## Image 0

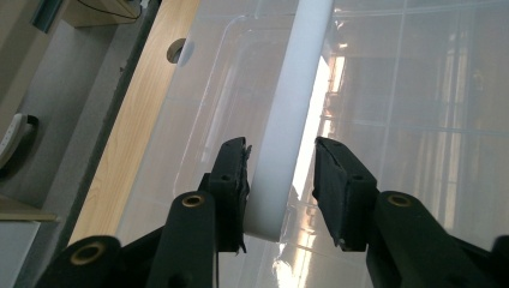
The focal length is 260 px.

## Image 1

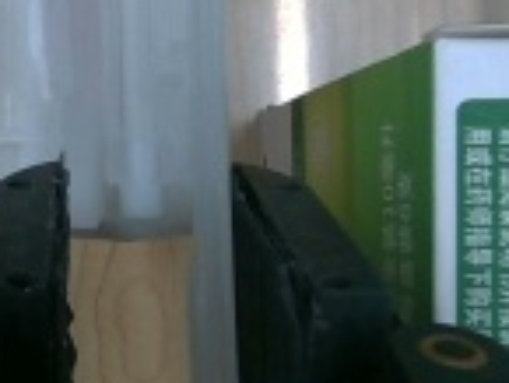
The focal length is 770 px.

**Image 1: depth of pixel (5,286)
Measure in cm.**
7.1

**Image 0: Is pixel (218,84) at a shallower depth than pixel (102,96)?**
Yes.

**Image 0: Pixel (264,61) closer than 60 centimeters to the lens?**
Yes.

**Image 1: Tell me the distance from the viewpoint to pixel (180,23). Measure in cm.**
8.5

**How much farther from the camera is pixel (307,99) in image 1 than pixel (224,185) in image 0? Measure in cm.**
5.1

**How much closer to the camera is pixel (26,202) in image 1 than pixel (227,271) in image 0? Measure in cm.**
21.3

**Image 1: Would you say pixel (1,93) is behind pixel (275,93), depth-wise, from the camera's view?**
No.

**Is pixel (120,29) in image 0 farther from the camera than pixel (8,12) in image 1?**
Yes.

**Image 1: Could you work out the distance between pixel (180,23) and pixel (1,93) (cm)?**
5.1

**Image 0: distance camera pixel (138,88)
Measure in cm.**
44.6

